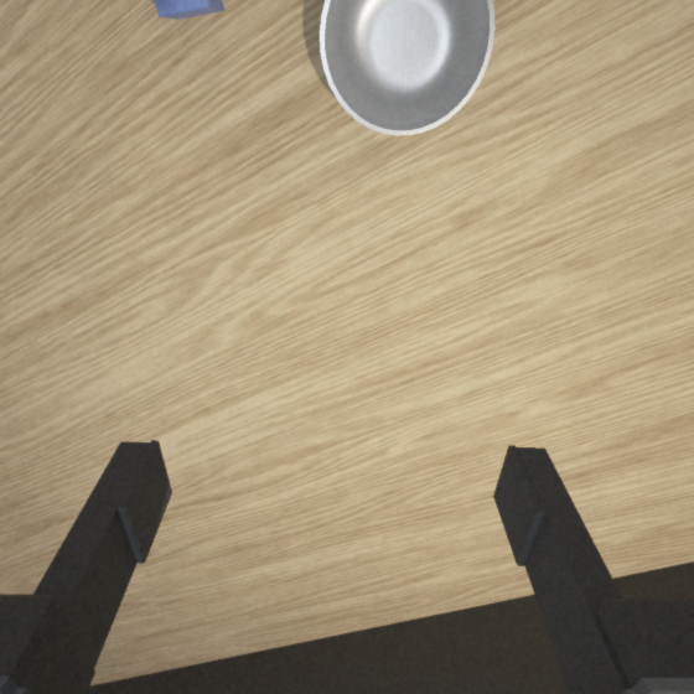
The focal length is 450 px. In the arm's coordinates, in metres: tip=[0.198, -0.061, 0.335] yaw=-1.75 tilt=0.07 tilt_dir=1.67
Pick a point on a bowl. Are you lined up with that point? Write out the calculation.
Bowl: at (405, 58)
Where the gripper would land: (365, 161)
Gap right in the image ≈ 0.025 m
Gap up in the image ≈ 0.069 m
Image right, in the arm's axes = (cos(yaw), sin(yaw)) = (cos(-1.75), sin(-1.75)) = (-0.178, -0.984)
Image up, in the arm's axes = (-sin(yaw), cos(yaw)) = (0.984, -0.178)
Move = gap right · image right + gap up · image up = 0.025 · (-0.178, -0.984) + 0.069 · (0.984, -0.178) = (0.063, -0.037) m
Goal = tip + move = (0.198, -0.061) + (0.063, -0.037) = (0.261, -0.098) m
Length of the move = √(0.063² + (-0.037)²) = 0.073 m
Lined up (within 0.02 m)? 0.073 ≥ 0.02, so no
